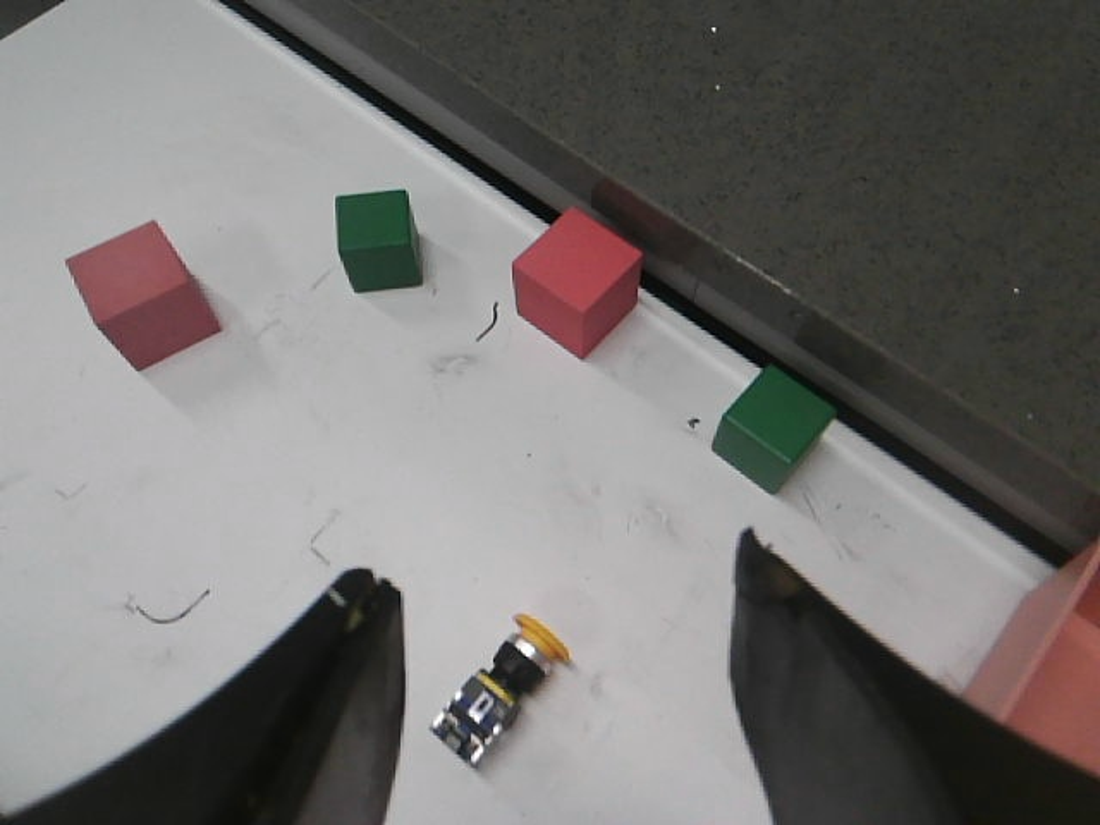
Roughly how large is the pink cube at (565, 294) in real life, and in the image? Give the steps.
Physical size ≈ 7.9 cm
Opposite edges: (540, 329), (611, 232)
Size in pixels = √((611 − 540)² + (329 − 232)²) = 120 px
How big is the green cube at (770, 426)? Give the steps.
Physical size ≈ 6.2 cm
Opposite edges: (739, 468), (801, 386)
Size in pixels = √((801 − 739)² + (468 − 386)²) = 103 px
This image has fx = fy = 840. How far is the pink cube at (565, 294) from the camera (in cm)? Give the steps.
Depth = focal length × physical size ÷ size in pixels = 840 × 7.9 ÷ 120 = 55.3 cm
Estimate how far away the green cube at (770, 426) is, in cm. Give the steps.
Depth = focal length × physical size ÷ size in pixels = 840 × 6.2 ÷ 103 = 50.6 cm
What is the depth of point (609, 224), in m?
0.555
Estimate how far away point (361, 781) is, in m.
0.097
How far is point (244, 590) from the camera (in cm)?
49.4
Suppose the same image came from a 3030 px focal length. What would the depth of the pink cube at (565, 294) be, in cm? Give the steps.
Depth = focal length × physical size ÷ size in pixels = 3030 × 7.9 ÷ 120 = 199.5 cm
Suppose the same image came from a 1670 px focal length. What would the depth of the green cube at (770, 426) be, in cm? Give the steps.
Depth = focal length × physical size ÷ size in pixels = 1670 × 6.2 ÷ 103 = 100.5 cm
